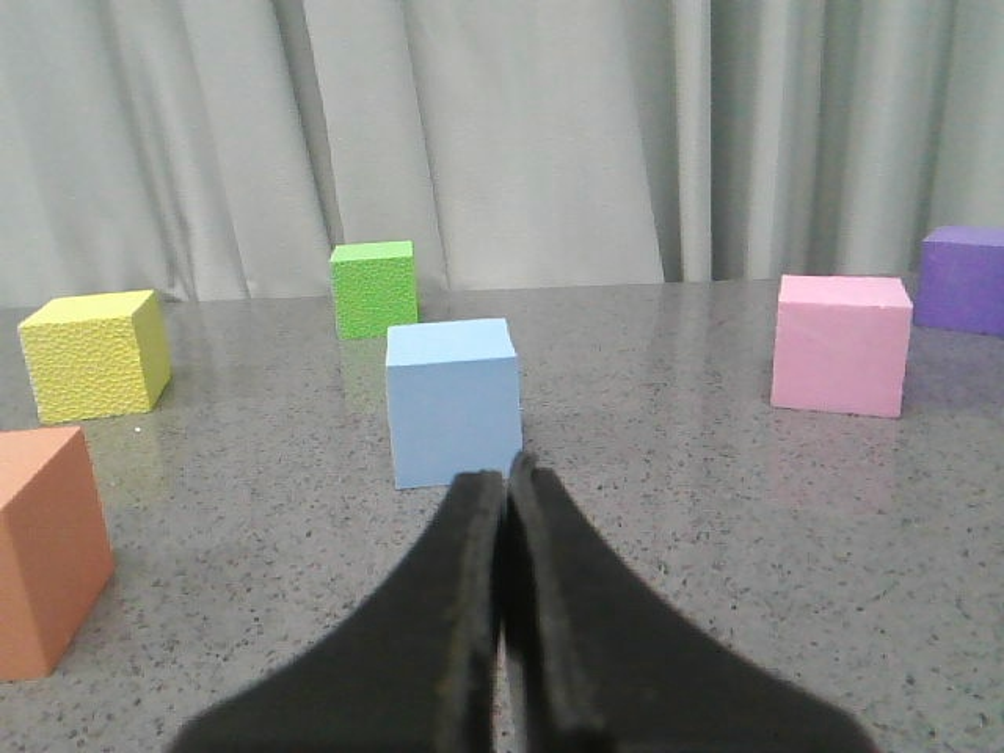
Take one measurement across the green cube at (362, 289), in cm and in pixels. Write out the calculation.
Real span ~ 5.9 cm
Opposite edges: (333, 292), (414, 286)
Span in pixels = sqrt((414 - 333)**2 + (292 - 286)**2) = 81 px
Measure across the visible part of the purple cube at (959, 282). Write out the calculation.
Real span ~ 7.4 cm
Opposite edges: (959, 226), (959, 330)
Span in pixels = 330 - 226 = 104 px
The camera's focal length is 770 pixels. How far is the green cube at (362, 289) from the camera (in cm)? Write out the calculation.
Distance = focal length * real span / span in pixels = 770 * 5.9 / 81 = 56.1 cm
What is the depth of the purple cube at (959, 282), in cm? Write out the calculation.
Distance = focal length * real span / span in pixels = 770 * 7.4 / 104 = 54.8 cm
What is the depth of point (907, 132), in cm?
66.3
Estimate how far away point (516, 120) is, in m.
0.666
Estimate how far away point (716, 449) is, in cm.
37.7
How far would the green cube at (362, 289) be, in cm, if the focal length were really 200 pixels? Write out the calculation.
Distance = focal length * real span / span in pixels = 200 * 5.9 / 81 = 14.6 cm
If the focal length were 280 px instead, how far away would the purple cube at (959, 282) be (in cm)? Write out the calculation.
Distance = focal length * real span / span in pixels = 280 * 7.4 / 104 = 19.9 cm
